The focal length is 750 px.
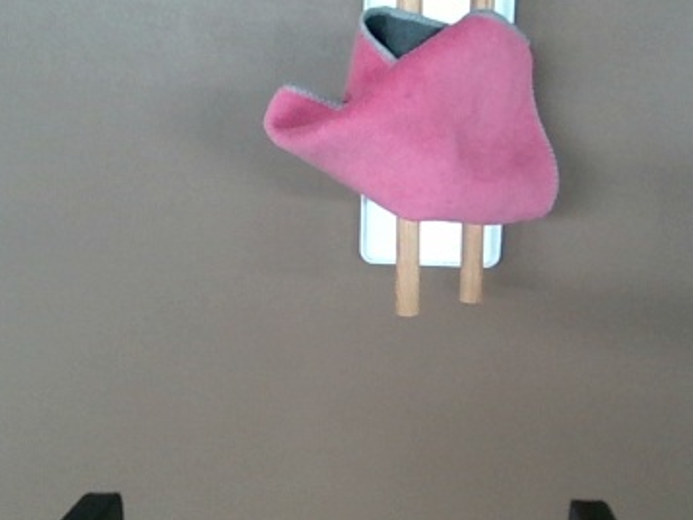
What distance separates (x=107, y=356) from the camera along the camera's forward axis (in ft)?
2.069

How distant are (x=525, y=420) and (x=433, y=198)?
25.8 centimetres

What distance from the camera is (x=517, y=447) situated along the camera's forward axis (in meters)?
0.611

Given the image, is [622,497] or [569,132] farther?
[622,497]

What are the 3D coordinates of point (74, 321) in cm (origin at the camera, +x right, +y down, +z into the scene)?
(-22.0, 5.0, 62.6)

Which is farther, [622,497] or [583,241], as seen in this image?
[622,497]

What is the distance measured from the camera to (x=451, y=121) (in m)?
0.422

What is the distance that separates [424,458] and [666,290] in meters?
0.238

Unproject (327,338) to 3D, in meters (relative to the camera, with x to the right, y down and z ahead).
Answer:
(-0.015, 0.063, 0.607)

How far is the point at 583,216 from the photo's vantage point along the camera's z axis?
0.560m

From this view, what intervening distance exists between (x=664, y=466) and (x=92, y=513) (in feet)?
1.861

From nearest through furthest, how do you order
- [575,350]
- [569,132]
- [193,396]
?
1. [569,132]
2. [575,350]
3. [193,396]

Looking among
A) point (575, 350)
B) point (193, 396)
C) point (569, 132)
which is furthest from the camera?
point (193, 396)

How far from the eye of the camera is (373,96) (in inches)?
16.49

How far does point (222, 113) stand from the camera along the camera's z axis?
22.52 inches

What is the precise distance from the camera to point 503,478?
619 millimetres

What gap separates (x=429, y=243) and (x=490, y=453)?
192mm

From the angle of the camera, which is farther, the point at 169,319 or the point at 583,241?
the point at 169,319

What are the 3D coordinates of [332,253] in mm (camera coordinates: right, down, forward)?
(-10, -5, 589)

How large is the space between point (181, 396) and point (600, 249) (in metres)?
0.358

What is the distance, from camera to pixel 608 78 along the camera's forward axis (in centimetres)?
53.4

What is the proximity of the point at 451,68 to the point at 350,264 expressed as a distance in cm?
21.5

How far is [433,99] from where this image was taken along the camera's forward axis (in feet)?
1.357
